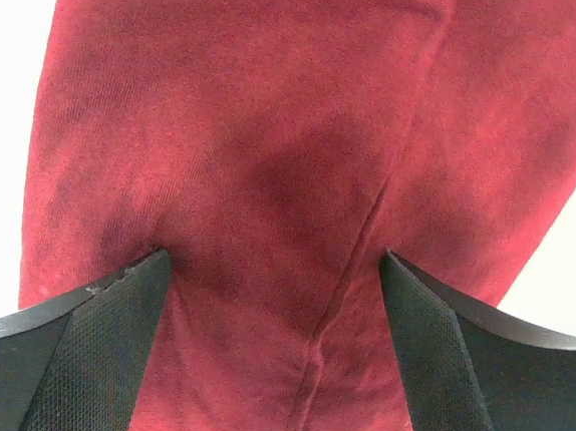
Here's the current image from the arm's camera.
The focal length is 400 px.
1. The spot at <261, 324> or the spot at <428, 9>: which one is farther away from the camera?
spot at <261, 324>
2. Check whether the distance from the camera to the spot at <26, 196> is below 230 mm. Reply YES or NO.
YES
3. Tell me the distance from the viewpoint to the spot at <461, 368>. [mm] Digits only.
80
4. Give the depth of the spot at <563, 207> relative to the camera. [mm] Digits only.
146
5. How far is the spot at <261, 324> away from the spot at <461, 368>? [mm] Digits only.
84
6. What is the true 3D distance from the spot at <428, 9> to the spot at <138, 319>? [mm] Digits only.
132
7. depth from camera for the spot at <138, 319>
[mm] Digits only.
122
